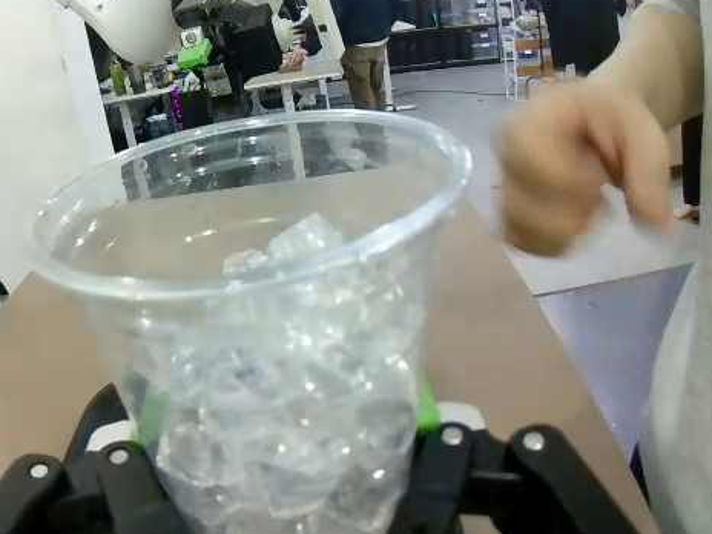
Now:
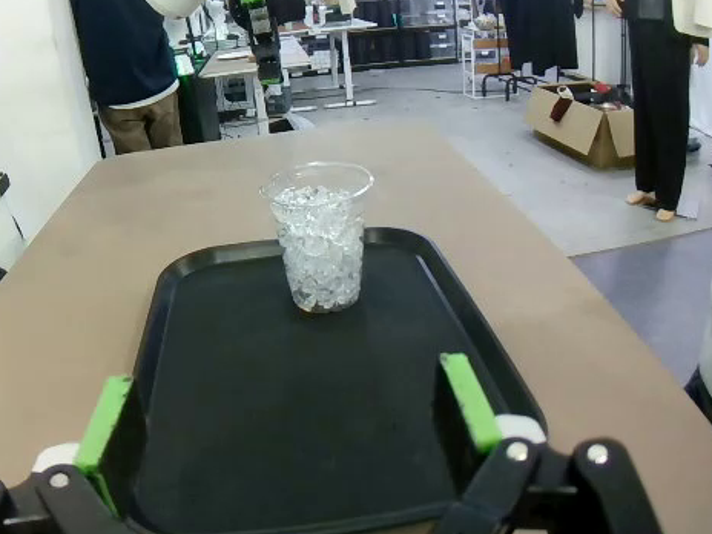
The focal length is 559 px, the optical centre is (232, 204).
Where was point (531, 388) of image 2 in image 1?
out of view
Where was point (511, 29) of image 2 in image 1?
[553, 29]
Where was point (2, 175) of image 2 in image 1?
out of view
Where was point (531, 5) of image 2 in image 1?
[572, 3]
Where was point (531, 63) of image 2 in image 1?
[574, 65]
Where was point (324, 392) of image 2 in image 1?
out of view
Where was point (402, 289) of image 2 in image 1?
hidden
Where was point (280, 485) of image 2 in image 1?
out of view
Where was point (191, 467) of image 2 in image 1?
out of view
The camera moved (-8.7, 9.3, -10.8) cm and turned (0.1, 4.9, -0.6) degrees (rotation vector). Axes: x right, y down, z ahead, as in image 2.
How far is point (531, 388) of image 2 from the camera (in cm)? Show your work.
Same point in image 1: out of view, so can't triangulate
Depth ≈ 30.8 cm
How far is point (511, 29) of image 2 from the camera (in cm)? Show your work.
Same point in image 1: (553, 29)
Lens distortion: too large to triangulate
Depth ≈ 390.0 cm
